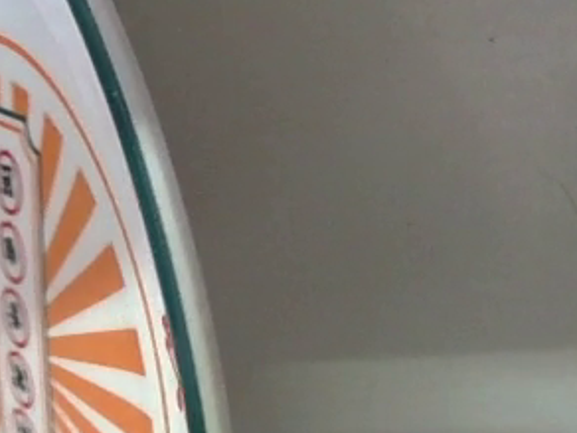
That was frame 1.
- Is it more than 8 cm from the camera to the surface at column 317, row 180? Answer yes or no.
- Yes
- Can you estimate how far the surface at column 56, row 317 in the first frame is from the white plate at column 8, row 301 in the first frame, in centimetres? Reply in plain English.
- Approximately 1.9 cm.
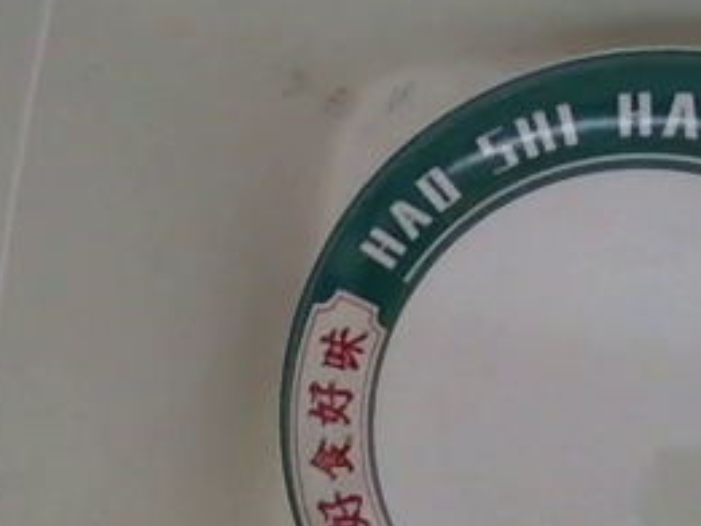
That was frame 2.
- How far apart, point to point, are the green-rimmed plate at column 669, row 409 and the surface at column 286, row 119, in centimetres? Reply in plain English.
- 13.2 cm or so.
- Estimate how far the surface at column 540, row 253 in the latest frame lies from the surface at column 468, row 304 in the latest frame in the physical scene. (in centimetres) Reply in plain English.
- It's about 2.3 cm.
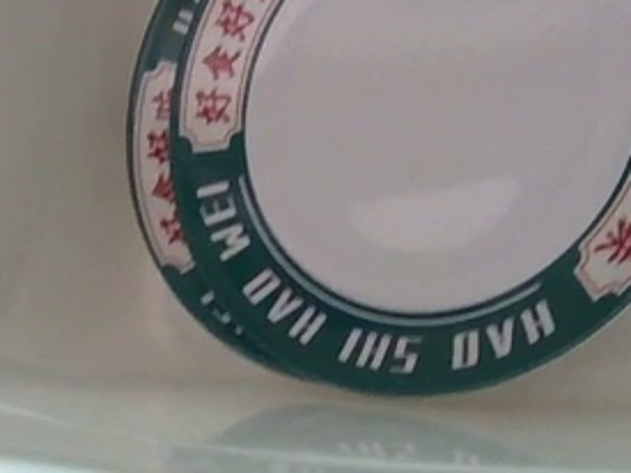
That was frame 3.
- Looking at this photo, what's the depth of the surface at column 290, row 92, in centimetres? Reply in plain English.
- About 31.7 cm.
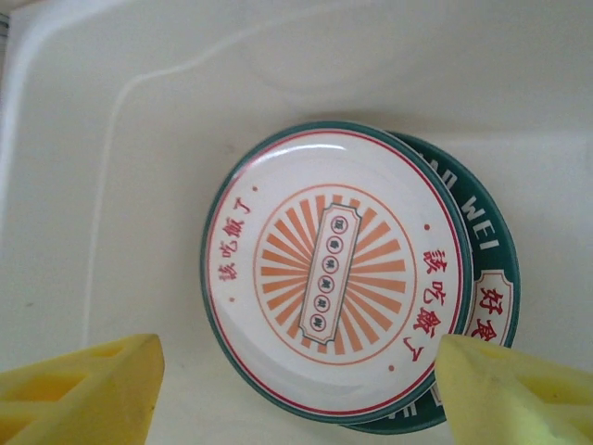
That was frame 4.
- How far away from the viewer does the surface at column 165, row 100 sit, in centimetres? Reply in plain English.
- The surface at column 165, row 100 sits about 22.1 cm away.
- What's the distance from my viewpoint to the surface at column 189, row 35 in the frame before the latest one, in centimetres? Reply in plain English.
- Somewhere near 32.6 cm.
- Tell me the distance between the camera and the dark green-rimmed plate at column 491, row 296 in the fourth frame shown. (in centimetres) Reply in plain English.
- It's about 18.3 cm away.
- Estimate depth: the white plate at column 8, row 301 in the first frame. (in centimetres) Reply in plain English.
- Maybe 15.2 cm.
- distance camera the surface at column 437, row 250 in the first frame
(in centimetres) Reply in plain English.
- About 14.1 cm from the camera.
